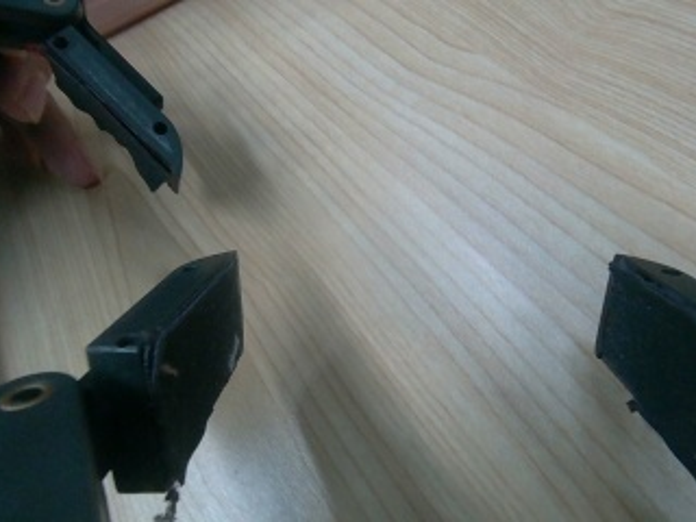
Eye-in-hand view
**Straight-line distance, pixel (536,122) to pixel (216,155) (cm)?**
10.7 cm

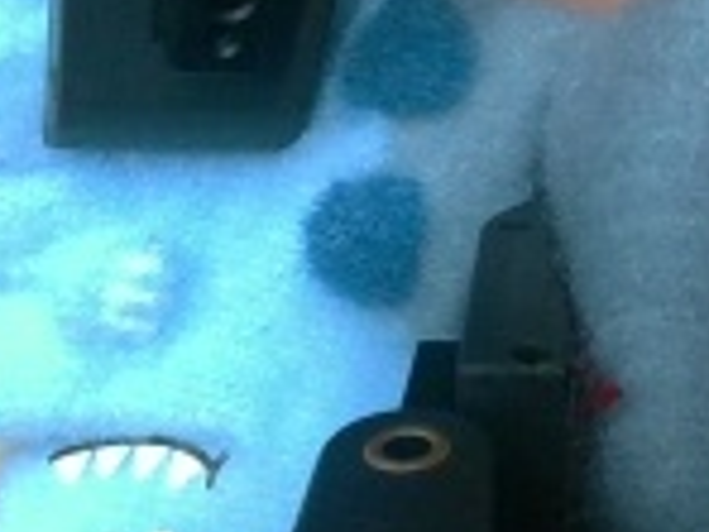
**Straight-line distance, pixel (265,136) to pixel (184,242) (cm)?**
1.3 cm

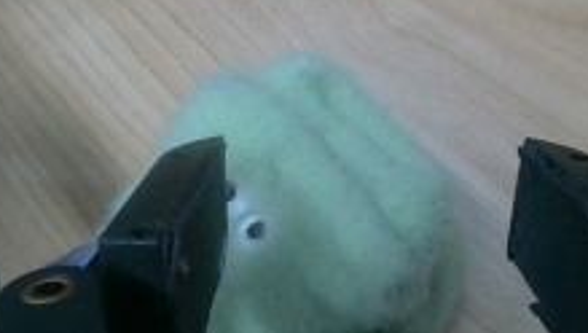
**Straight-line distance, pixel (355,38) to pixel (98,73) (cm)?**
9.0 cm

